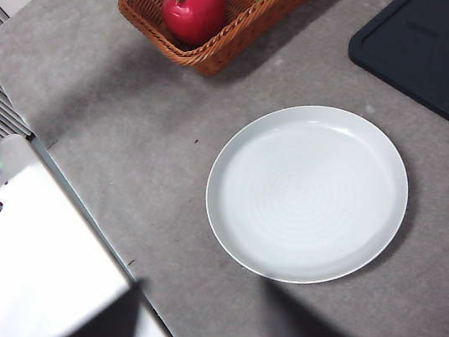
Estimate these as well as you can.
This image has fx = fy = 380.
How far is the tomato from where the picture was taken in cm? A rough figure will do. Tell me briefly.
Around 44 centimetres.
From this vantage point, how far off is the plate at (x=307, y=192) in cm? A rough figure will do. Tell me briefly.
Looks like 37 centimetres.
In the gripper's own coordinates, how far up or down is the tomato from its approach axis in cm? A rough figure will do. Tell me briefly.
11 centimetres up in the wrist view.
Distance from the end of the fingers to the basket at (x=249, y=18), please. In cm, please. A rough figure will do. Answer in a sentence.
It measures 37 centimetres.
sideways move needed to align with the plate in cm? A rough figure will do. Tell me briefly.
Around 10 centimetres to the right.
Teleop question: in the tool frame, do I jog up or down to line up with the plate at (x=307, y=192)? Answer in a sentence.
It's down.
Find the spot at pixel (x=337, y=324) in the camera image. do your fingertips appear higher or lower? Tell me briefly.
The fingertips are higher in the camera image.
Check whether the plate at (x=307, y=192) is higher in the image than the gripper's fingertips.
Yes.
